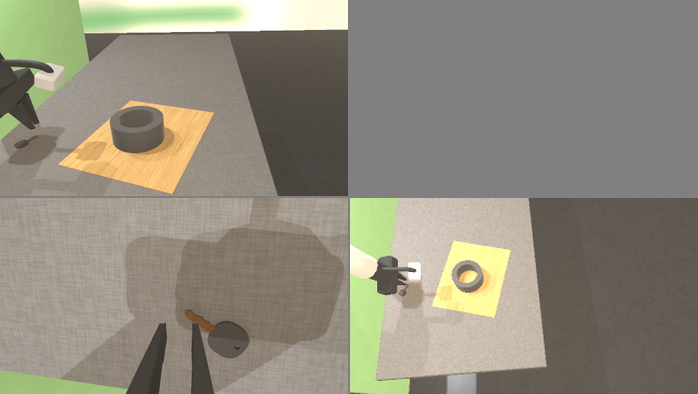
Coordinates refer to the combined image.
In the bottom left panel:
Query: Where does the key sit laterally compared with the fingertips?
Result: Right by 2.7 cm.
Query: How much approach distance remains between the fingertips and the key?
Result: 1.7 cm.
